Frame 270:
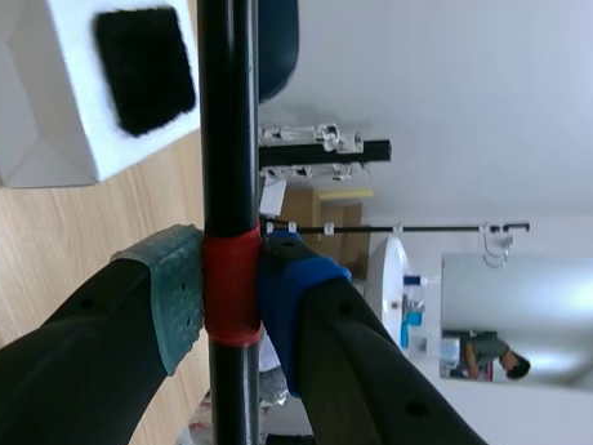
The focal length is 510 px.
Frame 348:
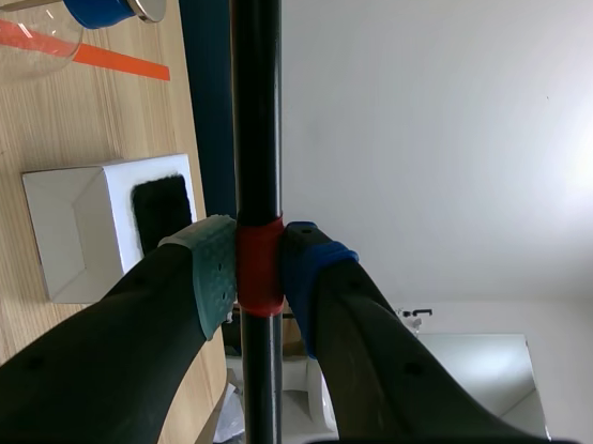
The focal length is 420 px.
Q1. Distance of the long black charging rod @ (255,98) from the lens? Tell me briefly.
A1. 0.102 metres, roughly.

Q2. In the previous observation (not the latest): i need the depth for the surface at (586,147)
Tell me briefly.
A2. 1.919 metres, roughly.

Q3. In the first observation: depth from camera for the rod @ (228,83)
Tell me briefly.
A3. 0.102 metres from the camera.

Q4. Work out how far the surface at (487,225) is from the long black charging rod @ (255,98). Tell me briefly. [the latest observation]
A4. roughly 2.061 metres

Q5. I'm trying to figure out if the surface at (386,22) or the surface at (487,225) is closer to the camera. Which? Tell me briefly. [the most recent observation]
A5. Closer: the surface at (386,22)

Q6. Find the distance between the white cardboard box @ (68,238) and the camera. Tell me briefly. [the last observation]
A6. Roughly 0.345 metres from the viewpoint.

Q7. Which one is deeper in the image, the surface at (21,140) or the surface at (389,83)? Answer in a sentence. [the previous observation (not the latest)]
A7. My answer is the surface at (389,83).

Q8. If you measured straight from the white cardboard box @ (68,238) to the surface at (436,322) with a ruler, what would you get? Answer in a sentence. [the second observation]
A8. I get 2.398 metres.

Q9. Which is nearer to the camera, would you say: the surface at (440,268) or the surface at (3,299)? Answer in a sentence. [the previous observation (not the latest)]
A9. The surface at (3,299) is in front.

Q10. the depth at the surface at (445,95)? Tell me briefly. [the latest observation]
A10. Roughly 1.472 metres from the viewpoint.

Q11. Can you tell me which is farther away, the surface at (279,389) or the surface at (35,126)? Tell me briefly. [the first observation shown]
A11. The surface at (279,389), I'd say.

